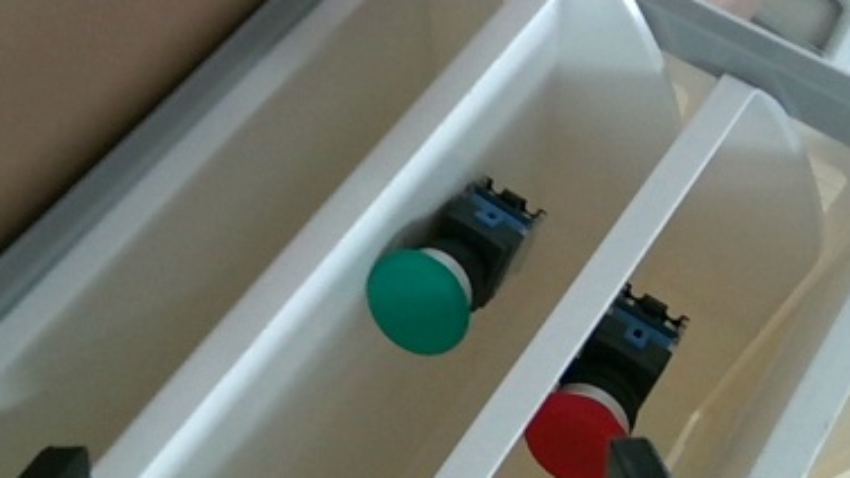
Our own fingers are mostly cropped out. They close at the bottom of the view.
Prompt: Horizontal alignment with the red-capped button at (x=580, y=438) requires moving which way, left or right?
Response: Right.

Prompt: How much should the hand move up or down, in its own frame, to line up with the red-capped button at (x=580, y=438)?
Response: 4.7 centimetres down.

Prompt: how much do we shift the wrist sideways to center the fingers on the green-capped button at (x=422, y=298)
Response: 1.5 centimetres right.

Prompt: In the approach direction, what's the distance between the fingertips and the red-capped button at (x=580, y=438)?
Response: ~11.4 centimetres.

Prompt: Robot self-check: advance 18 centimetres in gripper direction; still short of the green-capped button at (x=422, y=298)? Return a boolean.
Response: False

